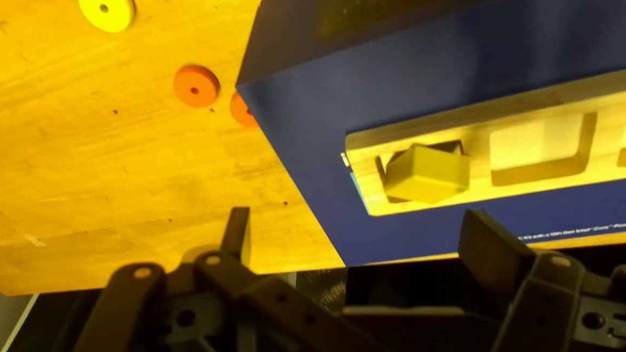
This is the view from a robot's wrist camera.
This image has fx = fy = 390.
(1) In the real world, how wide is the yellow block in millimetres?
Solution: 38 mm.
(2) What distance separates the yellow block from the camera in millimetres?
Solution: 174 mm.
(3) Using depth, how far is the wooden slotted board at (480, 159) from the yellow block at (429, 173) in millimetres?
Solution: 32 mm.
